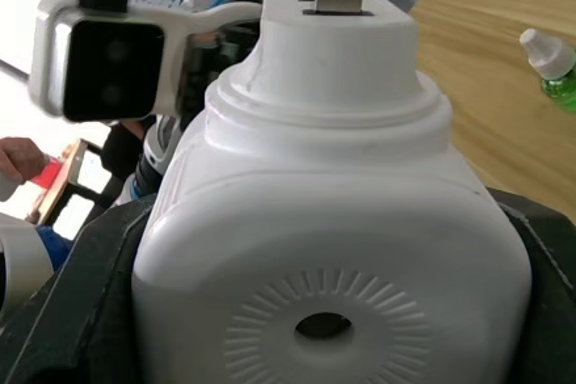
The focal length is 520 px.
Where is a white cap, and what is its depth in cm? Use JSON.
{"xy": [551, 58], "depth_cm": 41.1}
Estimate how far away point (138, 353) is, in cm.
7.3
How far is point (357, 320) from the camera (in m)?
0.07
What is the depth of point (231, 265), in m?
0.07
